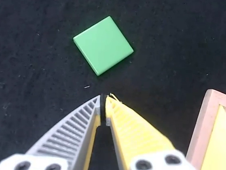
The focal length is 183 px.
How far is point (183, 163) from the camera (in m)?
0.072
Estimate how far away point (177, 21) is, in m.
0.162
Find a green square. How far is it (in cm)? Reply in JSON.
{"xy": [103, 45], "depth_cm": 14.4}
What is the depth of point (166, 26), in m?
0.160
